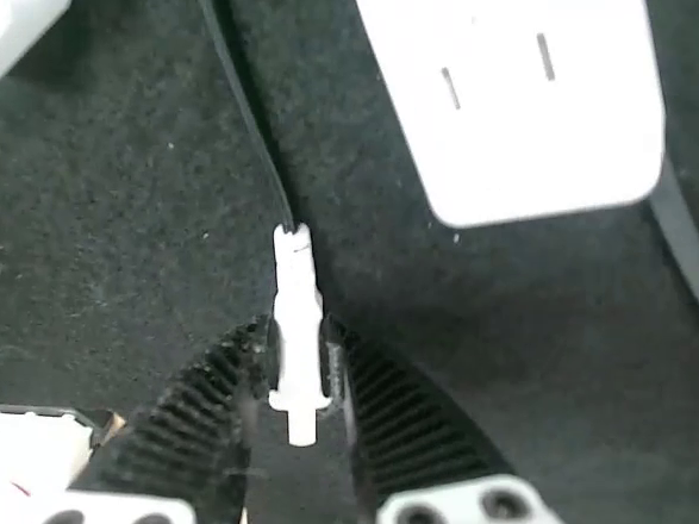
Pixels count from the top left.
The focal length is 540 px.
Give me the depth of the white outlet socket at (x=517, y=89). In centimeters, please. Roughly 8.2 centimeters from the viewpoint.
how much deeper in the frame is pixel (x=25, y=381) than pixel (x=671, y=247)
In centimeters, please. Depth difference is 7.3 centimeters.
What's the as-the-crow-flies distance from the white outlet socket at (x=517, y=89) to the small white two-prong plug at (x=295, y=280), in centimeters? roughly 6.1 centimeters
